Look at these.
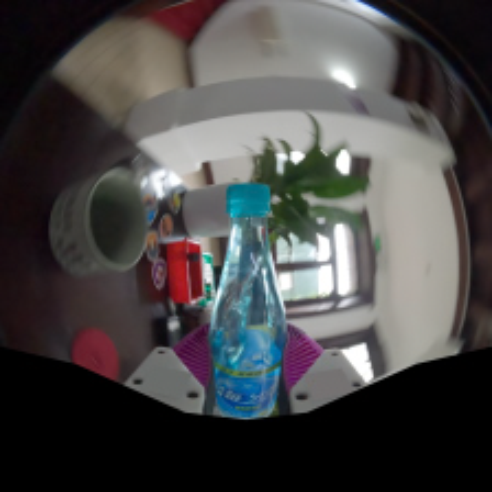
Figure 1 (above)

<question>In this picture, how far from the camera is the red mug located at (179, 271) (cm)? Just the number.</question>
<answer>38</answer>
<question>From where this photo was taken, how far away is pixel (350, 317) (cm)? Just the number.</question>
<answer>304</answer>
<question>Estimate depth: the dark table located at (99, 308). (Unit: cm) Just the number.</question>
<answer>18</answer>
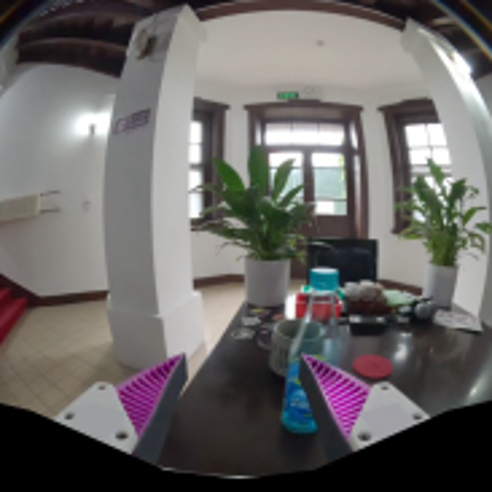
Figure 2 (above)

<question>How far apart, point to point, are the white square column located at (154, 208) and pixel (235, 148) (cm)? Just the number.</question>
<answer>273</answer>
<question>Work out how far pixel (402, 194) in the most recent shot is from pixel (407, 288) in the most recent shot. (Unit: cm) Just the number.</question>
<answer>142</answer>
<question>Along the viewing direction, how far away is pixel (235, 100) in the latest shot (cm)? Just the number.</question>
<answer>348</answer>
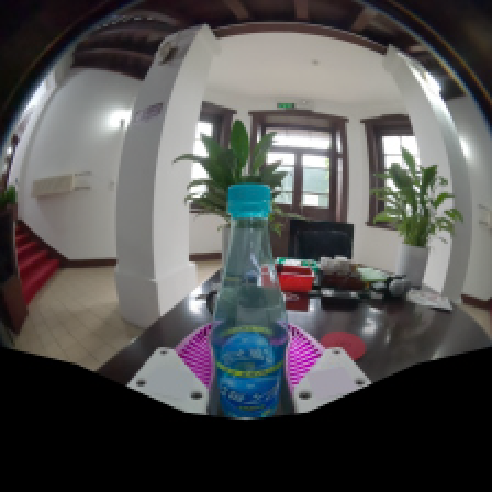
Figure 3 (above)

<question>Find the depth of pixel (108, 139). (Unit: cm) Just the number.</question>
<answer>210</answer>
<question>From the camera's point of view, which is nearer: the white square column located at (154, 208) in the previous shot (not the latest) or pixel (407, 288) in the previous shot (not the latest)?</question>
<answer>white square column located at (154, 208) in the previous shot (not the latest)</answer>
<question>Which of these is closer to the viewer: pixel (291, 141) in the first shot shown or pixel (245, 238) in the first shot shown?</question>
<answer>pixel (245, 238) in the first shot shown</answer>
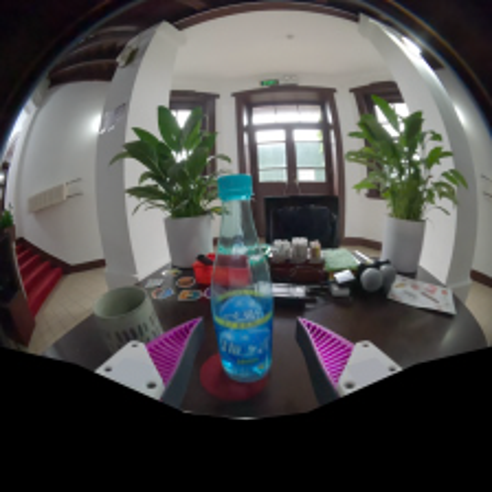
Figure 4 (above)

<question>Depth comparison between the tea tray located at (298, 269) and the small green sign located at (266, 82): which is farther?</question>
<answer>small green sign</answer>
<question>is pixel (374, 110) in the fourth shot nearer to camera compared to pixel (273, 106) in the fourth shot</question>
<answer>yes</answer>
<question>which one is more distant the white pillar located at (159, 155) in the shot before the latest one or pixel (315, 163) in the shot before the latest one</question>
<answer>pixel (315, 163) in the shot before the latest one</answer>
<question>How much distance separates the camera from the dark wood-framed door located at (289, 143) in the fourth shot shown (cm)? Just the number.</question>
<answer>323</answer>
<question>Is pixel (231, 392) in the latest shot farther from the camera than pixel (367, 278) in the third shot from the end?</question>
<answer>no</answer>
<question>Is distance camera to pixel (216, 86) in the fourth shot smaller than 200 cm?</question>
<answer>no</answer>
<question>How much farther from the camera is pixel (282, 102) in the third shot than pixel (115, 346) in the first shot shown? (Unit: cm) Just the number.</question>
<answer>284</answer>
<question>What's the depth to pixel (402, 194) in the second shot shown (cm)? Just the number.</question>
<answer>291</answer>
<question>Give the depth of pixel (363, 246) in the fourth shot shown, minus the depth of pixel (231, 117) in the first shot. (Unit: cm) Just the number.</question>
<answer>200</answer>
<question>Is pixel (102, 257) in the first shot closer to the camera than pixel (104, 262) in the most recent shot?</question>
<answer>yes</answer>
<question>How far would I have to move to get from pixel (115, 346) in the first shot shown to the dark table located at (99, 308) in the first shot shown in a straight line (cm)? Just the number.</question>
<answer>6</answer>
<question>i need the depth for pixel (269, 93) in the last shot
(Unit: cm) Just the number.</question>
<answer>270</answer>
